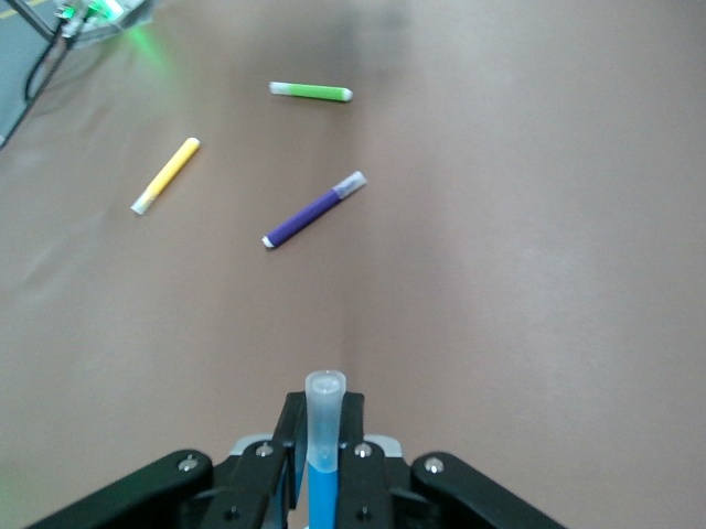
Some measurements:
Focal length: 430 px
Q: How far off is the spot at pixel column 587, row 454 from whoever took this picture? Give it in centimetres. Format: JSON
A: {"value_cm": 30.0}
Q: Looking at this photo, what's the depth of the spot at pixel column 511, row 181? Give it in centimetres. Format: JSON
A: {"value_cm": 42.2}
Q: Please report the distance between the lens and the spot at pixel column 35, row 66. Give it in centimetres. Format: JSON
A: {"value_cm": 93.3}
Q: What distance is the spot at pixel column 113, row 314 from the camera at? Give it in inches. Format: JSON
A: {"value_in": 20.1}
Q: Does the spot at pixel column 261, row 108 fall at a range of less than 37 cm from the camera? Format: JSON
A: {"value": false}
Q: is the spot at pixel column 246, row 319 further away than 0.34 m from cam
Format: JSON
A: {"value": true}
